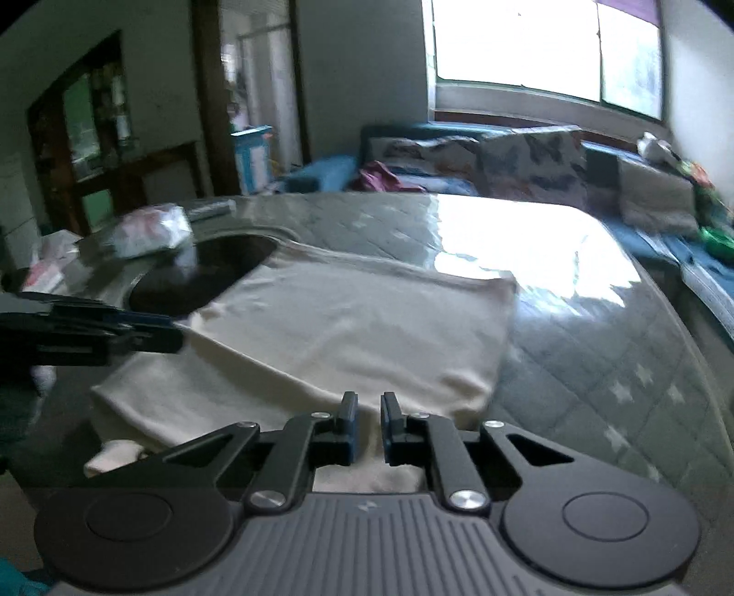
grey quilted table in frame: Yes.
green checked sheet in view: No.
